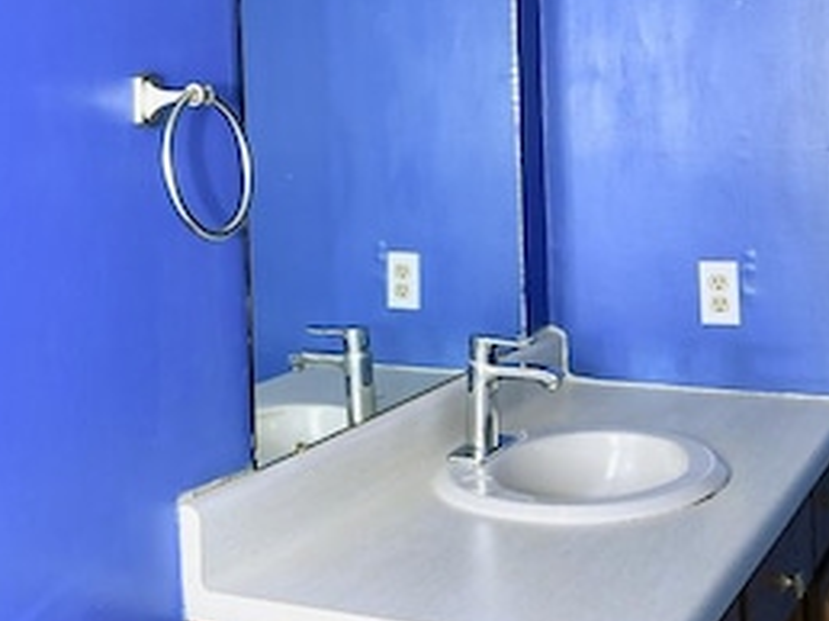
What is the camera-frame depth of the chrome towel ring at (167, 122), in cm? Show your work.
Edges: (148, 74), (225, 242)
True size across the view ≈ 20.6 cm
Size in the image = sqrt((225 - 148)^2 + (242 - 74)^2) = 185 px
Focal length ≈ 1410 px
Depth = focal length * true size / size in the image = 1410 * 20.6 / 185 = 157.0 cm
